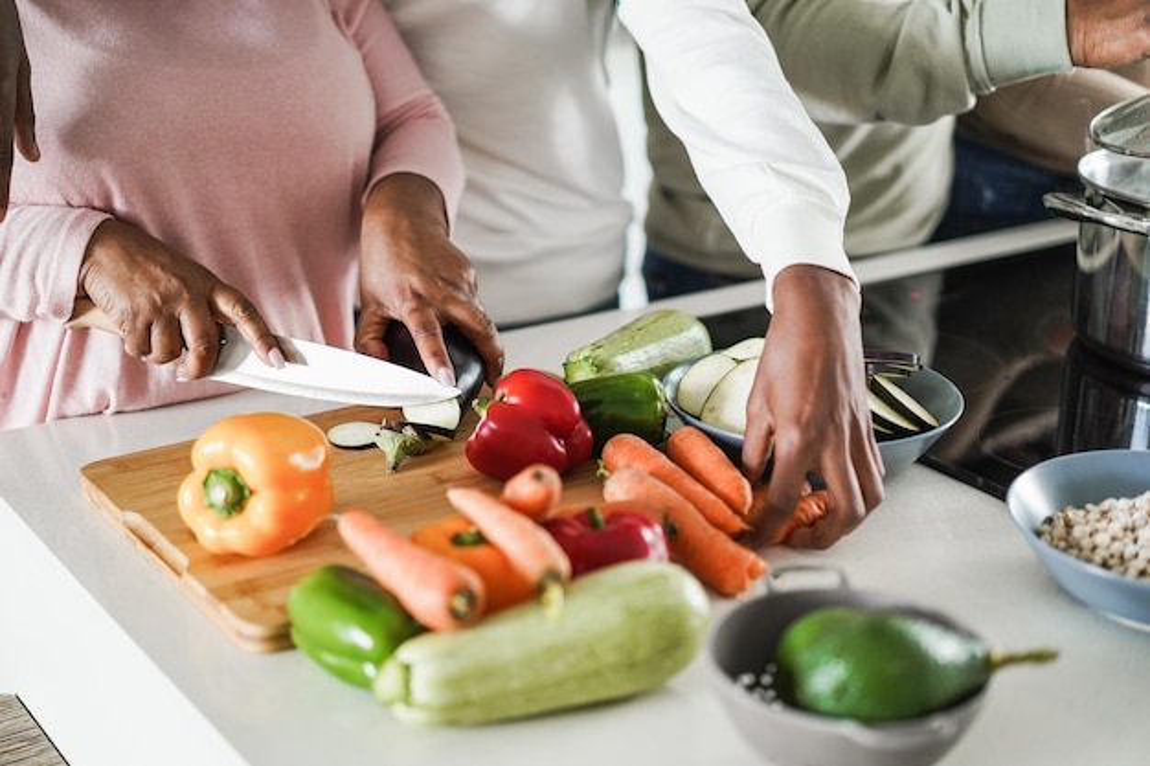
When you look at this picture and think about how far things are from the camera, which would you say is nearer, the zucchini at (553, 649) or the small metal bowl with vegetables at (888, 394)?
the zucchini
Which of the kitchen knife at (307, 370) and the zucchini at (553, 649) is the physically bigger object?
the kitchen knife
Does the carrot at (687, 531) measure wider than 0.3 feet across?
no
